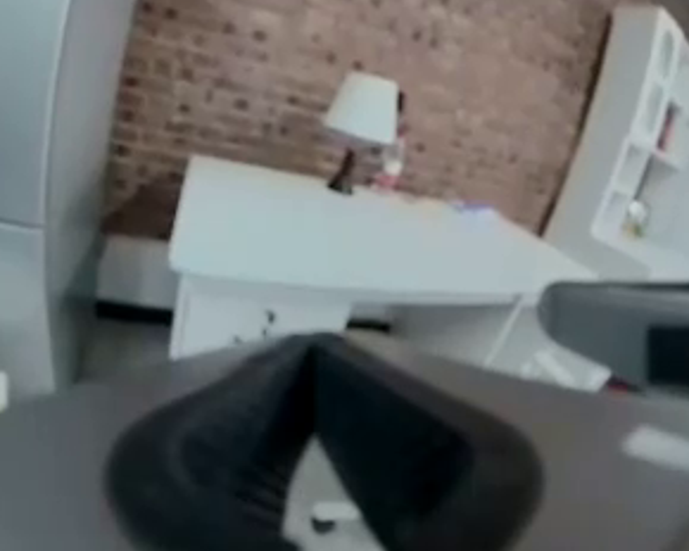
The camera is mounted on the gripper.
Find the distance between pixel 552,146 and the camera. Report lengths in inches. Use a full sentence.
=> From the lens, pixel 552,146 is about 63.2 inches away.
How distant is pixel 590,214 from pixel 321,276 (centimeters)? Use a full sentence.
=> Between pixel 321,276 and pixel 590,214, the distance is 159.8 centimeters.
